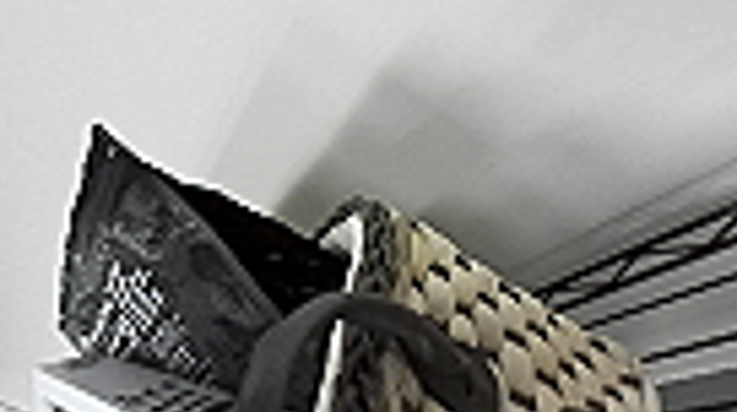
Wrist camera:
Is the basket seen at (485, 333) further back in the scene than point (734, 40)?
A. No B. Yes
-> A
Is point (620, 187) further back in the scene than the dark bag seen at (159, 279)?
A. Yes B. No
-> A
Is point (495, 111) further back in the scene than point (609, 40)?
A. No B. Yes
-> B
